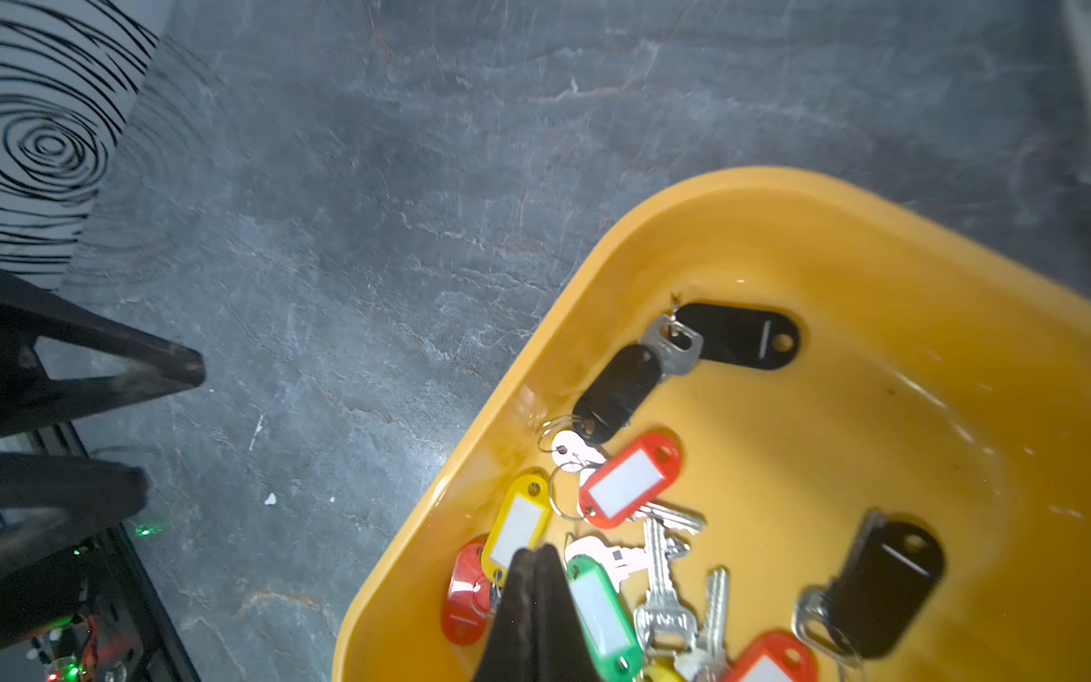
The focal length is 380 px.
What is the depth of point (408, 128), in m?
0.236
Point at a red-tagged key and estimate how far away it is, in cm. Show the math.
Position in the image: (638, 474)
Edge pixels: (586, 514), (676, 444)
Size in the image = sqrt((676 - 586)^2 + (514 - 444)^2) = 114 px
True size ≈ 5.0 cm
Distance = focal length * true size / size in the image = 380 * 5.0 / 114 = 16.7 cm
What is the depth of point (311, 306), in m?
0.255
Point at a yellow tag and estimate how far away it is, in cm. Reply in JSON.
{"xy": [520, 522], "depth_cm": 18.0}
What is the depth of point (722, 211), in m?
0.117
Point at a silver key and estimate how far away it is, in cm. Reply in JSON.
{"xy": [661, 616], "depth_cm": 15.9}
